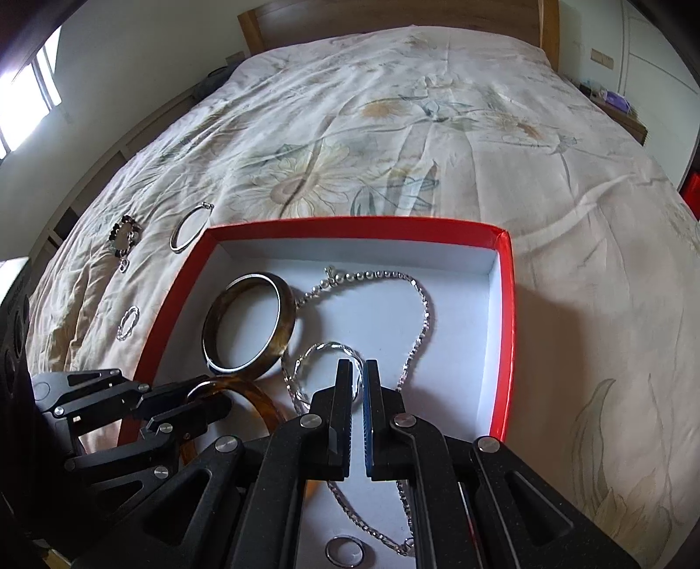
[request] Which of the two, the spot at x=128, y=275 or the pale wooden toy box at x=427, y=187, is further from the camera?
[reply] not in the image
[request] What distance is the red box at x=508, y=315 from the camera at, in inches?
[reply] around 3.8 in
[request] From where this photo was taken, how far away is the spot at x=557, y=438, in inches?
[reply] around 3.8 in
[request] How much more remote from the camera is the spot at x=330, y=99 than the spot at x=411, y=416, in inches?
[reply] around 11.7 in
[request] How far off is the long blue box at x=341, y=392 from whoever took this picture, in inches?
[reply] no long blue box in this image
